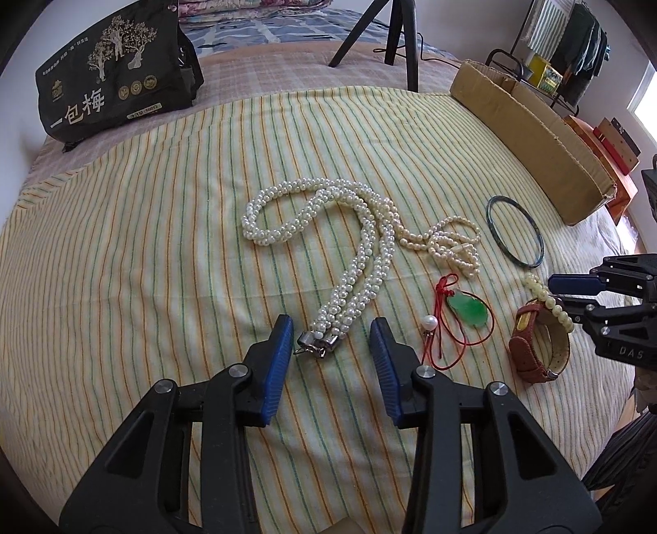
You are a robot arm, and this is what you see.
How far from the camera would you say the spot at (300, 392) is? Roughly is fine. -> 0.11 meters.
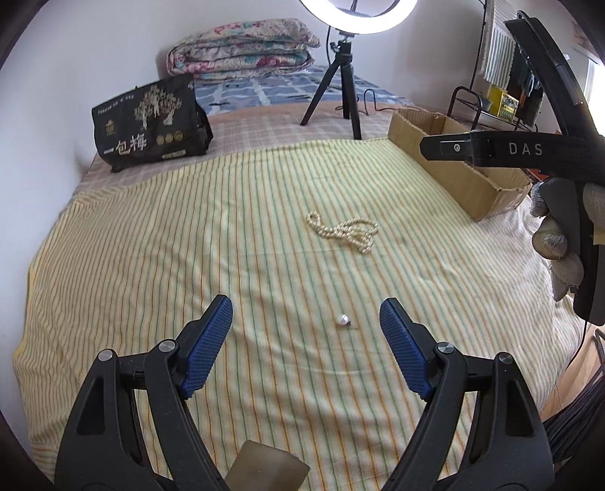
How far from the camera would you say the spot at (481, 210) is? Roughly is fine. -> 0.25 meters.
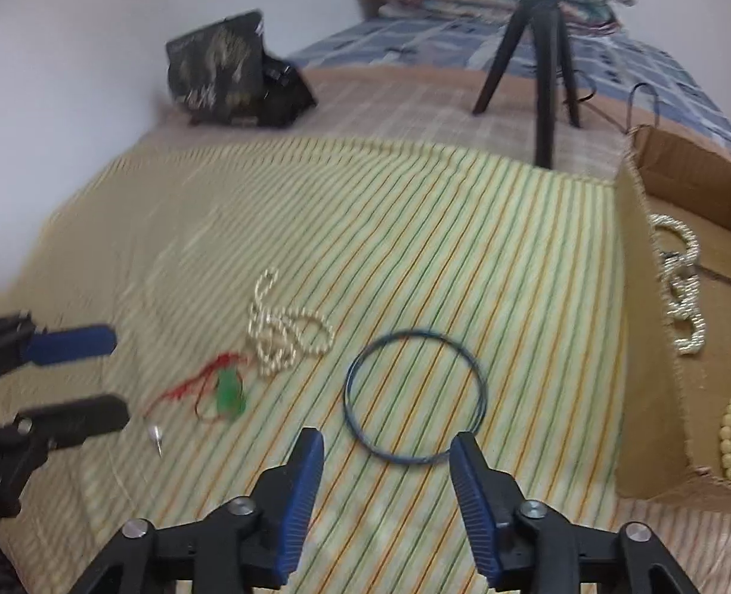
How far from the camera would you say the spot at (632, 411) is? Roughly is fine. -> 0.13 meters.
